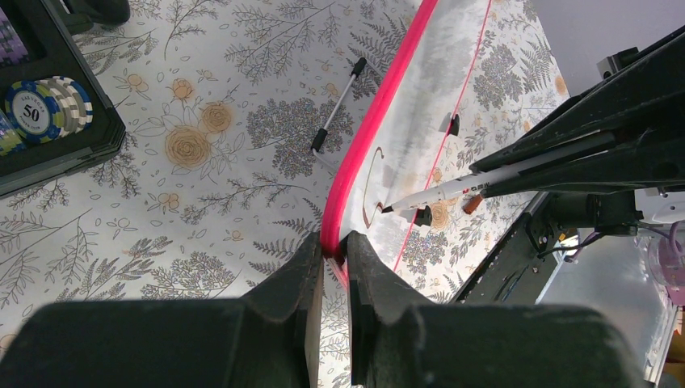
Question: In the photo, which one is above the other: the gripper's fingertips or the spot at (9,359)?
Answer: The gripper's fingertips

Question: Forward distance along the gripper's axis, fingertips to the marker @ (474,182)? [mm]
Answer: 46 millimeters

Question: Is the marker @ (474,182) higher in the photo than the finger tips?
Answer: Yes

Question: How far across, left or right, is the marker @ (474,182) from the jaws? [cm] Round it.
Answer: Right 7 centimeters

